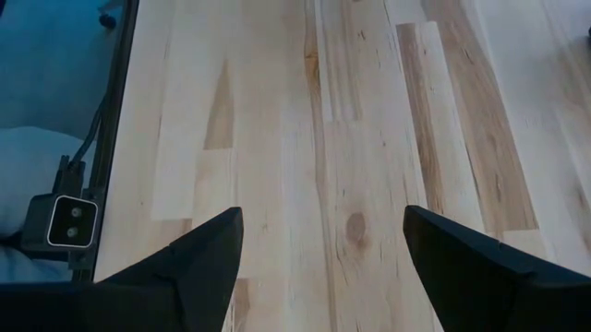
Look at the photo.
camera to the spot at (488, 272) distance pls
A: 32mm
B: 66mm
C: 7mm
D: 15mm
B
camera to the spot at (429, 165) distance pls
A: 280mm
B: 176mm
C: 445mm
A
camera to the spot at (321, 52) distance pls
A: 332mm
B: 221mm
A
camera to the spot at (365, 106) distance pls
A: 557mm
B: 1016mm
C: 306mm
C
camera to the spot at (374, 139) distance pls
A: 294mm
B: 492mm
C: 825mm
A
camera to the spot at (164, 37) distance pls
A: 364mm
B: 523mm
C: 1082mm
D: 753mm
A
The spot at (118, 65) is how far from the camera?
A: 987mm
B: 358mm
C: 594mm
D: 215mm
B
